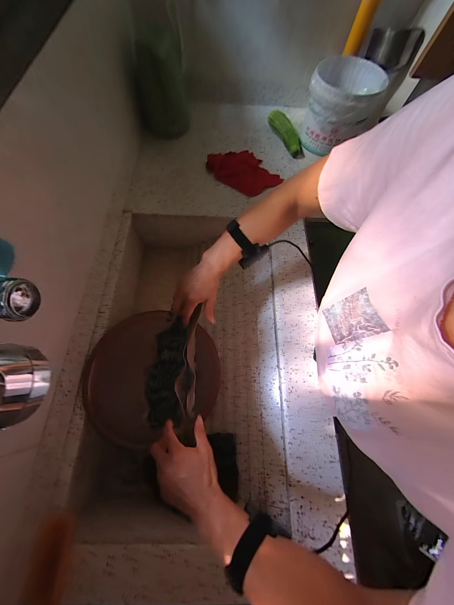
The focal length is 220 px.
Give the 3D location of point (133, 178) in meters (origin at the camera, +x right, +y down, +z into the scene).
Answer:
(-0.305, -0.405, 0.704)

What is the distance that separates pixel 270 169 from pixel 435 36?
490 millimetres

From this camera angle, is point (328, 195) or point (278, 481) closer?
point (328, 195)

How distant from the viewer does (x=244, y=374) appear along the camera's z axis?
1.866 ft

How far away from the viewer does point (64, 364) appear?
43.6 centimetres

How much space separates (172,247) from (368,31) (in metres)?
0.91

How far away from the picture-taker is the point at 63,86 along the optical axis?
59.1 cm

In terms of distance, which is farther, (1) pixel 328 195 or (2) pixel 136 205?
(2) pixel 136 205

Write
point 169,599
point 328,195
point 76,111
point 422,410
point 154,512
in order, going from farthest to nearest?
point 76,111
point 154,512
point 169,599
point 328,195
point 422,410

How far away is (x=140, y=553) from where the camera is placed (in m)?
0.39

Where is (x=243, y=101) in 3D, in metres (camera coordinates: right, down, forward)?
(0.066, -0.802, 0.859)

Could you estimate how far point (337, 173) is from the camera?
275 millimetres

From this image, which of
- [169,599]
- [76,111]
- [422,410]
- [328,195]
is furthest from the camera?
[76,111]

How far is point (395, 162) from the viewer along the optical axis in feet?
0.67

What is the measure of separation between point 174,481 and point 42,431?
267mm

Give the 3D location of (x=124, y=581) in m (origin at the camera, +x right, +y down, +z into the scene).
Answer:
(-0.176, 0.481, 0.372)

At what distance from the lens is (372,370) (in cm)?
26.7

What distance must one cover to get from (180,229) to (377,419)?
70.1 centimetres

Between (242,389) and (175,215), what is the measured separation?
1.801 ft

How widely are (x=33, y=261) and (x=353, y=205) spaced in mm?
520

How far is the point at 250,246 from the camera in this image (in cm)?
41.1

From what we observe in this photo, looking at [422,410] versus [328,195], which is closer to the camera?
[422,410]

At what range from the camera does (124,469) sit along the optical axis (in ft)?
2.02
